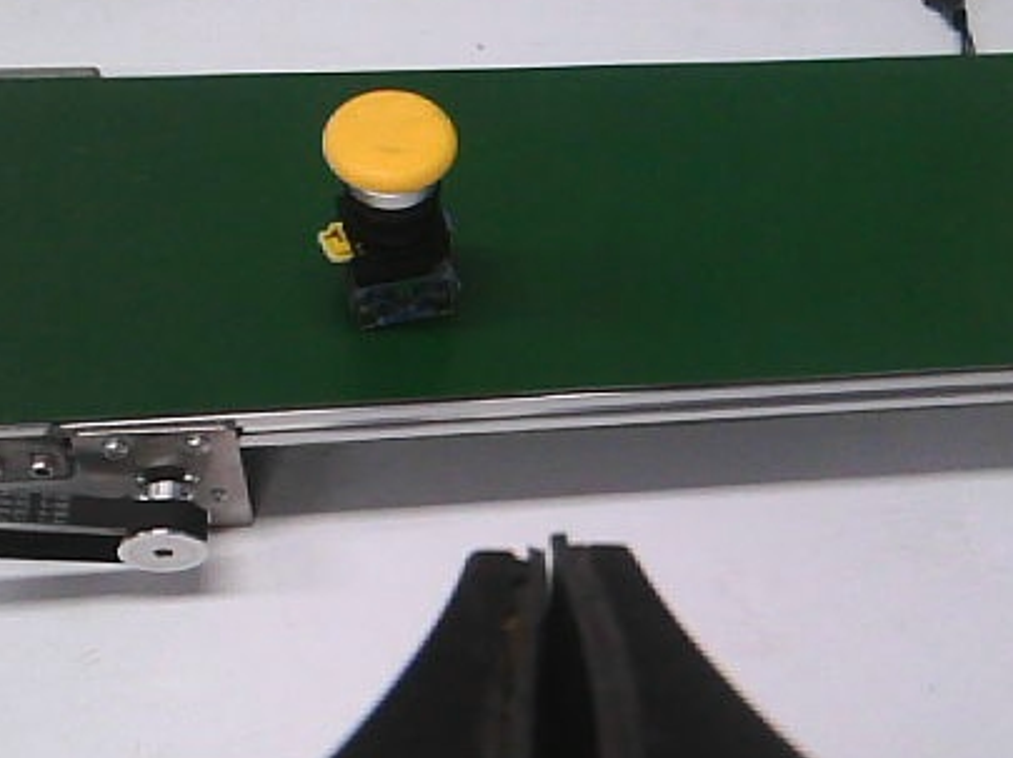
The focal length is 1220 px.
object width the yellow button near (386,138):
3.7 centimetres
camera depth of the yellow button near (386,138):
34.8 centimetres
